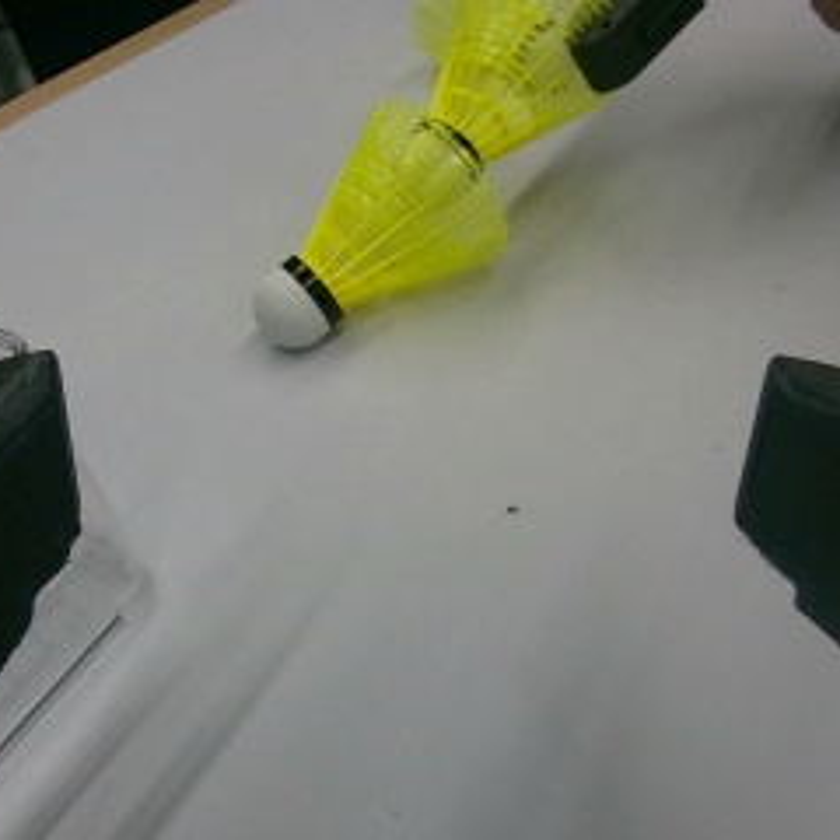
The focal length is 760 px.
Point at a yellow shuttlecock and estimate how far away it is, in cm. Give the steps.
Location: (516, 92)
Endpoints: (439, 82), (586, 82)
Apparent span = 586 - 439 = 147 px
True span ~ 4.9 cm
Depth = focal length * true span / apparent span = 760 * 4.9 / 147 = 25.3 cm
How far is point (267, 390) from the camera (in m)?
0.245
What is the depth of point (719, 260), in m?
0.255
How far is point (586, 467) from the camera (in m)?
0.202
